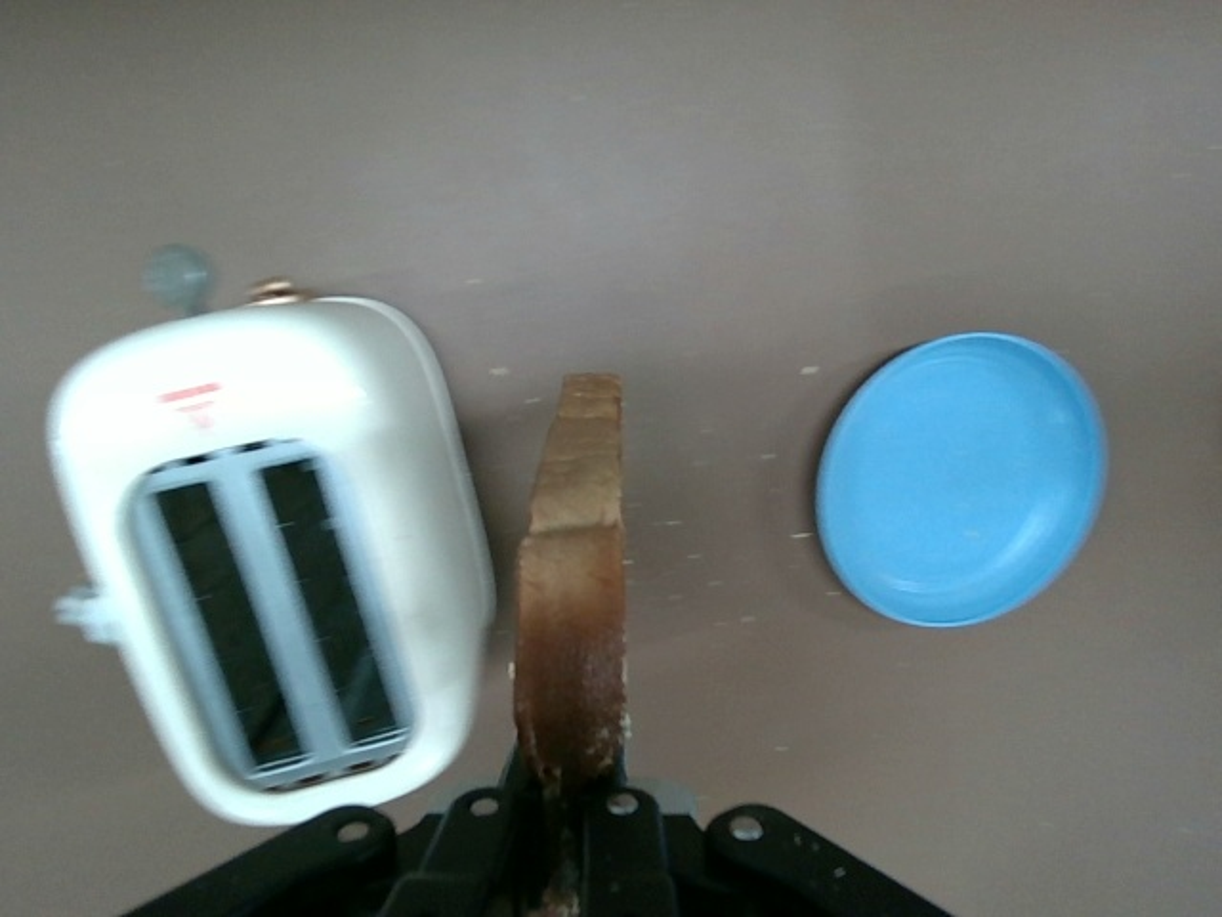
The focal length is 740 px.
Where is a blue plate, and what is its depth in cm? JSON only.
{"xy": [965, 459], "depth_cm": 49.7}
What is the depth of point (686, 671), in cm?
51.2
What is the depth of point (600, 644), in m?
0.122
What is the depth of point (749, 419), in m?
0.478
